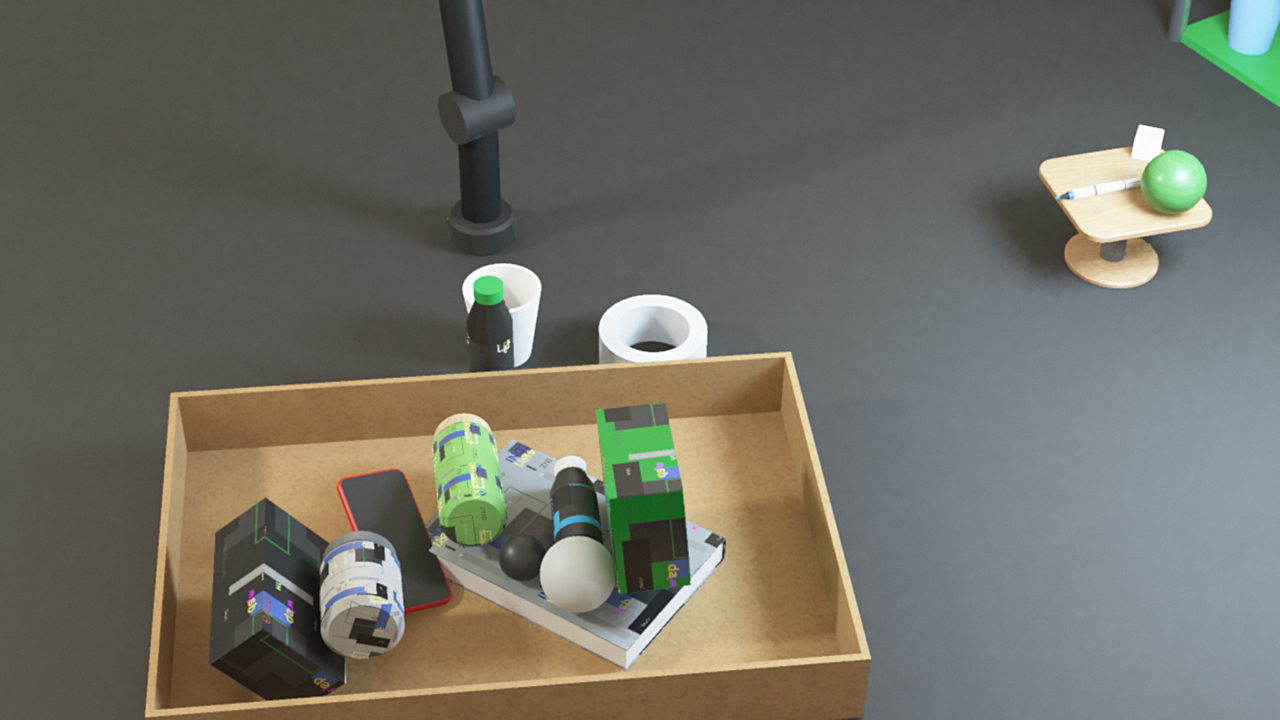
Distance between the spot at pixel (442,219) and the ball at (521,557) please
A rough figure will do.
0.6 m.
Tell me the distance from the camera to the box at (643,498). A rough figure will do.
1.8 m.
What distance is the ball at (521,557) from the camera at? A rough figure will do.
1.9 m.
